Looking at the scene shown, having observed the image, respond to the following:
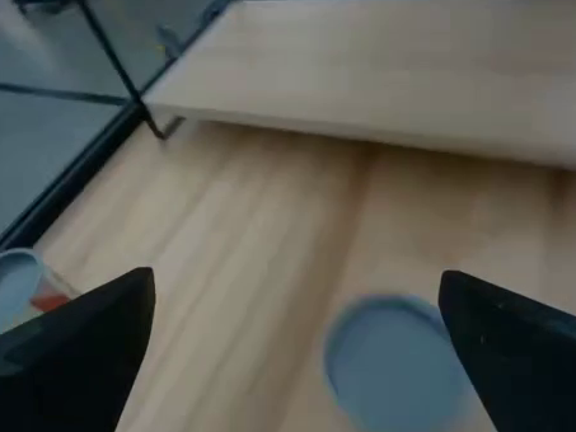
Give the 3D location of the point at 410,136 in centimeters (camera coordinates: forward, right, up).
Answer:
(29.0, 8.4, 5.5)

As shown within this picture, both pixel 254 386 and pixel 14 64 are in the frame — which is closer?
pixel 254 386

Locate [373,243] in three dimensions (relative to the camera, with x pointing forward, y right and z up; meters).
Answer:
(0.290, 0.059, -0.019)

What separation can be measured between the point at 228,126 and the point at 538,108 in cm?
26.2

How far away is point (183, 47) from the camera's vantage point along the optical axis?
0.494 metres

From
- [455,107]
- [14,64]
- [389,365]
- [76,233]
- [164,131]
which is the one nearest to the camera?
[389,365]

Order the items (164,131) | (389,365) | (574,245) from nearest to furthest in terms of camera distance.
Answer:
(389,365)
(574,245)
(164,131)

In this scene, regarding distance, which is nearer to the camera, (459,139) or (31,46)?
(459,139)

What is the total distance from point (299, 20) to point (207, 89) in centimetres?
12.4

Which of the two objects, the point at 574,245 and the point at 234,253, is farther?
the point at 234,253

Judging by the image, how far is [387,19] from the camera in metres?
0.384

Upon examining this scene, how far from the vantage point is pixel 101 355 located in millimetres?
75

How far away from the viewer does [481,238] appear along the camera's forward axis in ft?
0.904

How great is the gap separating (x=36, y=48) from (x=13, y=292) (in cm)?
334.4

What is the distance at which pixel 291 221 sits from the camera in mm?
318

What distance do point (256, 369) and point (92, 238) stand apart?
0.653 ft

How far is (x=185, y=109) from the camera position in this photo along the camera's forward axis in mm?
374

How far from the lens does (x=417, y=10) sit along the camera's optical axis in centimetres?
38.1

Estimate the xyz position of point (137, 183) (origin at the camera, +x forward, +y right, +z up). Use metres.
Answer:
(0.387, -0.144, 0.031)

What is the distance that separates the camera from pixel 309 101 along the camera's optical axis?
334mm

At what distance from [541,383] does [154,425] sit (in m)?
0.229

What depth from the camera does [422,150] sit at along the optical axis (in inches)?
13.18

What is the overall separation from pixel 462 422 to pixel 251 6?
1.466 ft
